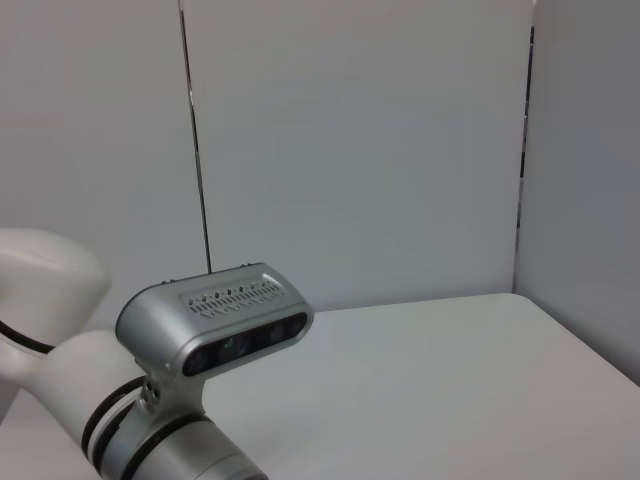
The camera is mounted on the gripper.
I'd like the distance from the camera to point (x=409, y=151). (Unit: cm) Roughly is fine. Maybe 72 centimeters.
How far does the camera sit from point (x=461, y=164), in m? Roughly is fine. About 0.74 meters from the camera.
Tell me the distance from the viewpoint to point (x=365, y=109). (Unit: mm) Close to 697 millimeters.
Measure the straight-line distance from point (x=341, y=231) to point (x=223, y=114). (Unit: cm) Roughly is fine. Looks like 20 centimeters.
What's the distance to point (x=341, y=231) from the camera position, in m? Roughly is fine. About 0.74 meters from the camera.
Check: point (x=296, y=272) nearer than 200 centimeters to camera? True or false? True.
